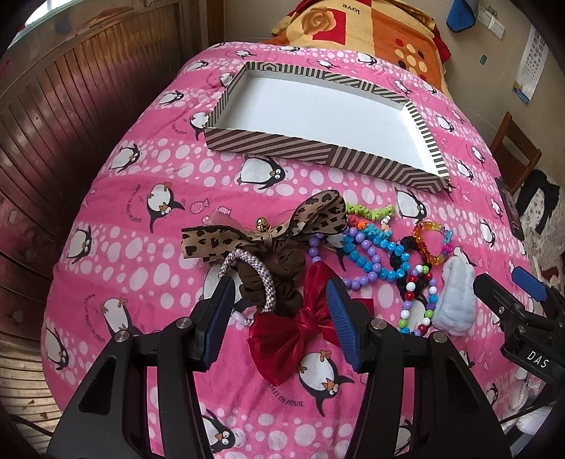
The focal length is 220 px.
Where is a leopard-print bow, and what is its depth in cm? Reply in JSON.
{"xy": [320, 214], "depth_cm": 17.7}
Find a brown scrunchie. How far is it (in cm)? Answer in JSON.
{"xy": [285, 262], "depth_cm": 17.5}
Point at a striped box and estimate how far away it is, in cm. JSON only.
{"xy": [220, 139], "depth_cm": 22.8}
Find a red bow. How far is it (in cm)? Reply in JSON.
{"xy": [277, 340], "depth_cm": 15.0}
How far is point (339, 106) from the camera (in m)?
0.318
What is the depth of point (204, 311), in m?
0.085
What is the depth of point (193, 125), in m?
0.262
